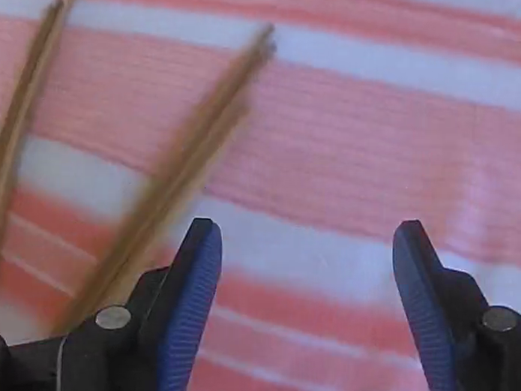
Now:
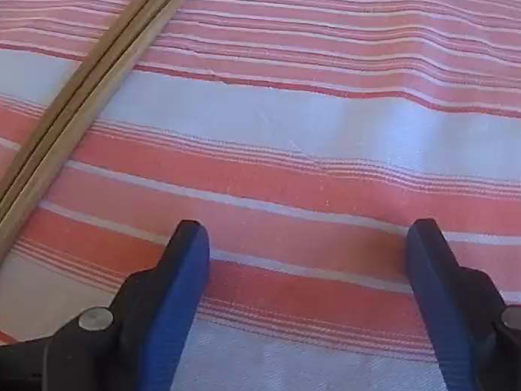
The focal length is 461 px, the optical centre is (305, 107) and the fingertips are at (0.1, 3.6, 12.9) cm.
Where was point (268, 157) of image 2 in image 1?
[326, 299]
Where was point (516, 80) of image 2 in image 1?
out of view
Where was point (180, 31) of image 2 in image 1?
[243, 153]
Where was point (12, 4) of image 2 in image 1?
[70, 90]
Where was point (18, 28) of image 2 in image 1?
[78, 121]
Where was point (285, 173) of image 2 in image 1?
[340, 315]
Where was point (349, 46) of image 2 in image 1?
[400, 187]
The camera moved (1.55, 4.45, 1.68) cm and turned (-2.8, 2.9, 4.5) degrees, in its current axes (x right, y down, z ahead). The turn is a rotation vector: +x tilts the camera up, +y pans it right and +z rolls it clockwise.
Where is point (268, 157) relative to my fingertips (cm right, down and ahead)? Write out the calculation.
Same point in image 1: (326, 299)
Lens distortion: too large to triangulate
Depth ≈ 14.1 cm
Right of the camera = (x − centre x) × depth / focal length = (268 − 305) × 14.1 / 461 = -1.1 cm
Down from the camera = (y − centre y) × depth / focal length = (157 − 107) × 14.1 / 461 = 1.5 cm
Offset = (right, down, depth) − fingertips = (-1.1, 1.5, 14.1) − (0.1, 3.6, 12.9) = (-1.2, -2.1, 1.2) cm
Between the fingers? no
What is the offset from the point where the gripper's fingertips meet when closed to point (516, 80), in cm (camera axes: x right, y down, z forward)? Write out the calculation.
Same point in image 1: out of view, so can't triangulate
Depth ≈ 15.6 cm
Right of the camera ≈ 7.7 cm
Down from the camera ≈ -1.0 cm
Offset = (right, down, depth) − fingertips = (7.7, -1.0, 15.6) − (0.1, 3.6, 12.9) = (7.6, -4.6, 2.7) cm
Between the fingers? no
